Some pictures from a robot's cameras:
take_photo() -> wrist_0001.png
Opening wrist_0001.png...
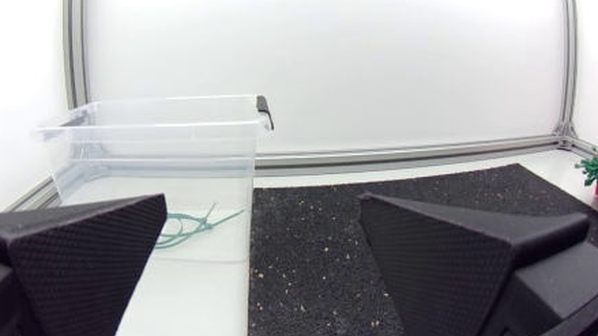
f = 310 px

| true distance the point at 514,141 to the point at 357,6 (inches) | 21.8 |
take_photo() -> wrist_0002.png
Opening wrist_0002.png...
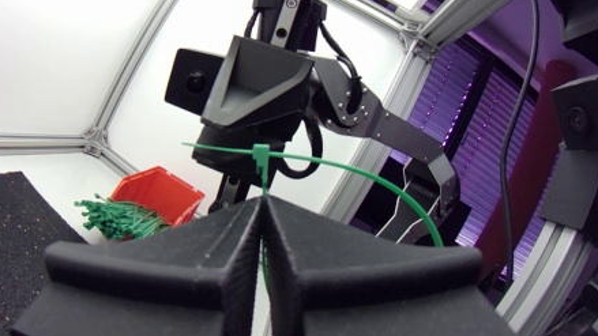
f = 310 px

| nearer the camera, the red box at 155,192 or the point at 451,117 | red box at 155,192 |
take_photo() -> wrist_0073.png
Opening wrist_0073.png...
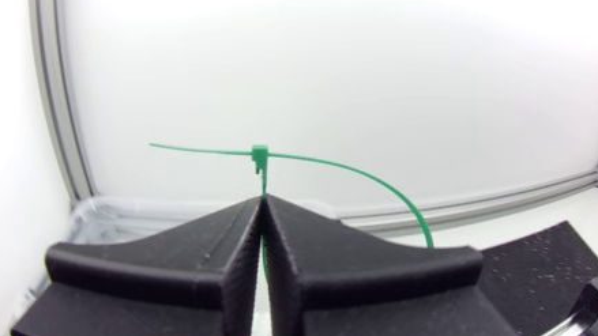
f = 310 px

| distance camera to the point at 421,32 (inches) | 15.5 |
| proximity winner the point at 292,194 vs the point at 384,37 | point at 384,37 |
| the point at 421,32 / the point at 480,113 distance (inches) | 7.6 |
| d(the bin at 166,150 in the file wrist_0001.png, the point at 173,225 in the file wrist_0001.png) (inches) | 6.4 |
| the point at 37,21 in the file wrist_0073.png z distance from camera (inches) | 10.6 |
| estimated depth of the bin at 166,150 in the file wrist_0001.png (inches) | 11.3 |
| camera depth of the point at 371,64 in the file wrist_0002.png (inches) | 31.4 |
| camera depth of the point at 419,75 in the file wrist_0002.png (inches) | 30.0 |
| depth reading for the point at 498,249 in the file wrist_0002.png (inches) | 91.5 |
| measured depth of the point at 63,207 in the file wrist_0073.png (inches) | 15.6 |
